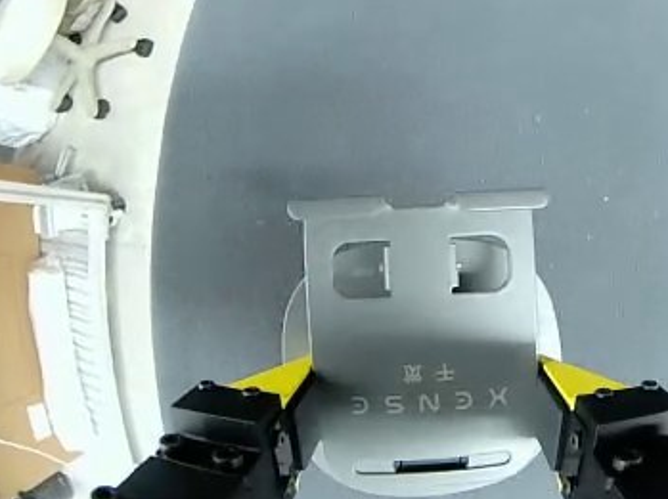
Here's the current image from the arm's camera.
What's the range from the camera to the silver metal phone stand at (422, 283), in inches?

The distance from the camera to the silver metal phone stand at (422, 283) is 3.7 inches.

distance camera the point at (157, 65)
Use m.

Seen from the camera, the point at (157, 65) lies at a depth of 1.025 metres.

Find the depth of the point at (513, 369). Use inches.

In camera coordinates, the point at (513, 369) has a depth of 3.8 inches.

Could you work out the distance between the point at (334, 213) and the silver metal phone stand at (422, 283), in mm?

Straight-line distance, the point at (334, 213) to the silver metal phone stand at (422, 283): 27 millimetres.

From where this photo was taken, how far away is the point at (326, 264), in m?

The point at (326, 264) sits 0.100 metres from the camera.

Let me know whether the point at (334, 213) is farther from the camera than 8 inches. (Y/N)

N

